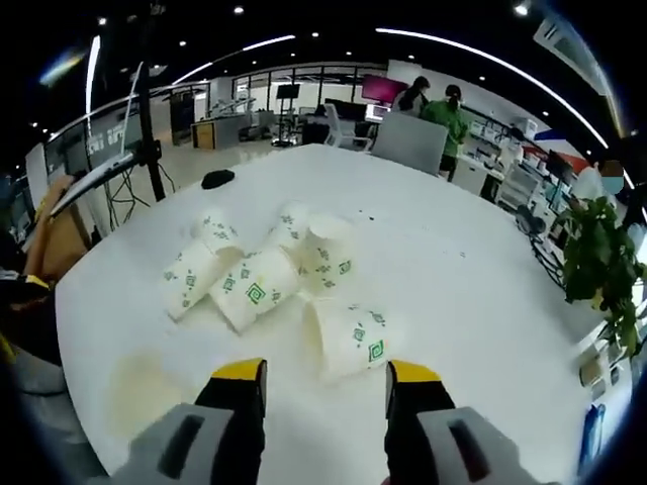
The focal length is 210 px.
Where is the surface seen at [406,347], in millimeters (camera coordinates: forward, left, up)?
(215, -93, -102)

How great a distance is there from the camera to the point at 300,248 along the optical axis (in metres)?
0.256

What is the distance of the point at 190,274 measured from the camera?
198 mm

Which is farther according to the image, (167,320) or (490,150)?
(490,150)

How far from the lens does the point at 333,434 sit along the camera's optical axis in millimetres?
139

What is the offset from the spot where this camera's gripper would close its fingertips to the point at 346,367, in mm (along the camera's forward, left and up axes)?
(24, -5, -31)

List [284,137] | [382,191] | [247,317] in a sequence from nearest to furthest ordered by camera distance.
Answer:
[247,317] < [382,191] < [284,137]

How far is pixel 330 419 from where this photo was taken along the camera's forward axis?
0.151 m

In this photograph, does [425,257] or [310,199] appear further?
[310,199]

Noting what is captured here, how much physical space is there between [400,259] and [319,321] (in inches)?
8.91

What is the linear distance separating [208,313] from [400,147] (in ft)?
4.529

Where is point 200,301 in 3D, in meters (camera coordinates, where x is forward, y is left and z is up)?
(0.230, 0.157, -0.055)

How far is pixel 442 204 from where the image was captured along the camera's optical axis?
55.7cm

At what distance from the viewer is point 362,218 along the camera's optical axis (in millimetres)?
421

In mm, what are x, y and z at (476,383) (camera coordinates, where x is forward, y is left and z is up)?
(172, -181, -151)

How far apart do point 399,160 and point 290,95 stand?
3054mm

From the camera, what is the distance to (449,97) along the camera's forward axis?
129.0 cm

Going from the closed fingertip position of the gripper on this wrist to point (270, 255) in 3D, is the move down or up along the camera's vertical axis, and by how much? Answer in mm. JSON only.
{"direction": "up", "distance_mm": 58}

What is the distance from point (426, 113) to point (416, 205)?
166.2 cm

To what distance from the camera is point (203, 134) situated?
3.552 m

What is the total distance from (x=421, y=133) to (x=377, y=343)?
138.0 cm

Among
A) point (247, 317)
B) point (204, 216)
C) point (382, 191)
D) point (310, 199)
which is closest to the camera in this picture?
point (247, 317)

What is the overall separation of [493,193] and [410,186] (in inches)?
90.64

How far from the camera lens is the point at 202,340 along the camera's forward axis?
0.193 m

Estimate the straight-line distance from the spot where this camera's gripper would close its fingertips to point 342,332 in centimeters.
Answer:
2.7

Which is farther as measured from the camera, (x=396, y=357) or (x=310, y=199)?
(x=310, y=199)

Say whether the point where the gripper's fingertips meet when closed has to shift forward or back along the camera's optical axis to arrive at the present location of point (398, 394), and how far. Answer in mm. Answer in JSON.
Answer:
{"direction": "back", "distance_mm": 57}
